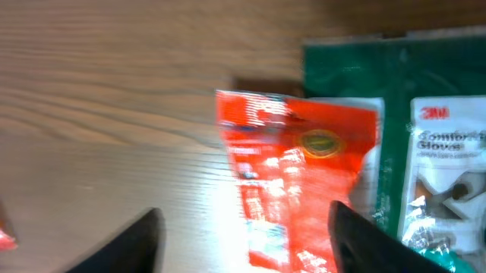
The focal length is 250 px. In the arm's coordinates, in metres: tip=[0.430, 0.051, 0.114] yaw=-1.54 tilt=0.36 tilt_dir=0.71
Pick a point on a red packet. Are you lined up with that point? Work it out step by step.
Red packet: at (295, 167)
Where the gripper would land: (268, 167)
Error right in the image: about 0.019 m
Error up in the image: about 0.002 m
Image right, in the arm's axes = (cos(yaw), sin(yaw)) = (cos(-1.54), sin(-1.54)) = (0.031, -1.000)
Image up, in the arm's axes = (-sin(yaw), cos(yaw)) = (1.000, 0.031)
Move = error right * image right + error up * image up = 0.019 * (0.031, -1.000) + 0.002 * (1.000, 0.031) = (0.003, -0.019) m
New position = tip + move = (0.430, 0.051) + (0.003, -0.019) = (0.433, 0.032) m
Distance to move = sqrt(0.003^2 + (-0.019)^2) = 0.019 m
Lined up (within 0.02 m)? 0.019 < 0.02, so yes
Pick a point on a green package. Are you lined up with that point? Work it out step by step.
Green package: at (395, 136)
Where the gripper would land: (268, 167)
Error right in the image: about 0.088 m
Error up in the image: about 0.020 m
Image right, in the arm's axes = (cos(yaw), sin(yaw)) = (cos(-1.54), sin(-1.54)) = (0.031, -1.000)
Image up, in the arm's axes = (-sin(yaw), cos(yaw)) = (1.000, 0.031)
Move = error right * image right + error up * image up = 0.088 * (0.031, -1.000) + 0.020 * (1.000, 0.031) = (0.023, -0.087) m
New position = tip + move = (0.430, 0.051) + (0.023, -0.087) = (0.453, -0.036) m
Distance to move = sqrt(0.023^2 + (-0.087)^2) = 0.090 m
Lined up (within 0.02 m)? 0.090 >= 0.02, so no
